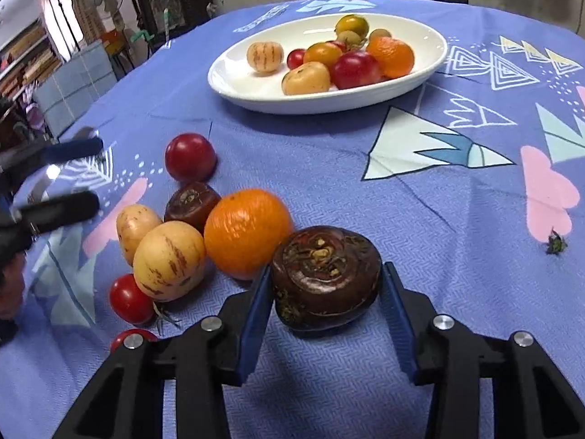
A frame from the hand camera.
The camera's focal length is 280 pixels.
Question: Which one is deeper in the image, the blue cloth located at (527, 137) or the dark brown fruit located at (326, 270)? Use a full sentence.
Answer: Of the dark brown fruit located at (326, 270) and the blue cloth located at (527, 137), the one farther from the camera is the blue cloth.

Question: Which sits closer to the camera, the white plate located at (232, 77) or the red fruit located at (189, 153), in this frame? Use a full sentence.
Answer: In this photo, of the white plate located at (232, 77) and the red fruit located at (189, 153), the one closer to the camera is the red fruit.

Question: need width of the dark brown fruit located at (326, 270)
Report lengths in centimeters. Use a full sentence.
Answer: The span of the dark brown fruit located at (326, 270) from edge to edge is 4.3 centimeters.

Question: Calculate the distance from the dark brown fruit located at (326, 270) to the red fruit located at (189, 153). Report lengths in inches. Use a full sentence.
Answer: The straight-line distance between the dark brown fruit located at (326, 270) and the red fruit located at (189, 153) is 5.5 inches.

